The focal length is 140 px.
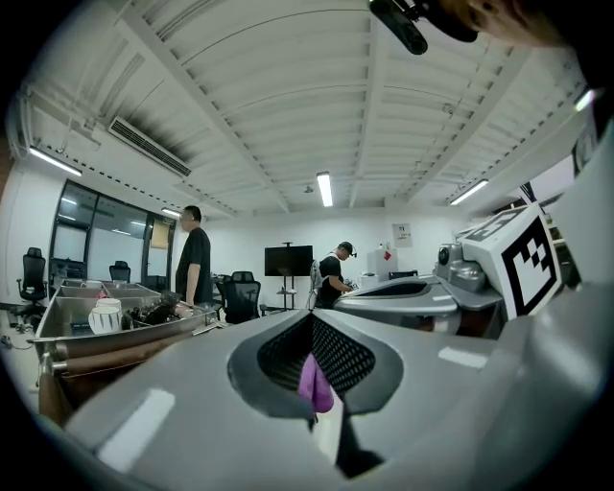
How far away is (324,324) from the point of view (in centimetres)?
8.5

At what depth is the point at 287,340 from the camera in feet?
0.248

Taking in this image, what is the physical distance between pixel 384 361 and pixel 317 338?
59 mm

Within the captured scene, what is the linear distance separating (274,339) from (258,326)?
0.015 m

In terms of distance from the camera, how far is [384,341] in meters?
0.055

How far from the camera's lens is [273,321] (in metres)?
0.083

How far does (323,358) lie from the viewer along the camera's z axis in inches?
3.30

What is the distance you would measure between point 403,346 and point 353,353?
0.081 ft

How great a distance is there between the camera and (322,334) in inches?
3.40

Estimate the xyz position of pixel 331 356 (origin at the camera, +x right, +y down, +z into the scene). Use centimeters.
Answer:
(1.5, 7.5, 7.7)

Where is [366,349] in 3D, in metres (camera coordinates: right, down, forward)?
(0.027, 0.051, 0.054)

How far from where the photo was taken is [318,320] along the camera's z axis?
0.092m

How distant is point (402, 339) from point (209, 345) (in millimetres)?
93

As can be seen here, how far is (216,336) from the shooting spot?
0.061 metres

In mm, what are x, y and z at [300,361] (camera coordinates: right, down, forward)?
(-5, 88, 86)

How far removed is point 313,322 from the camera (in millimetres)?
96
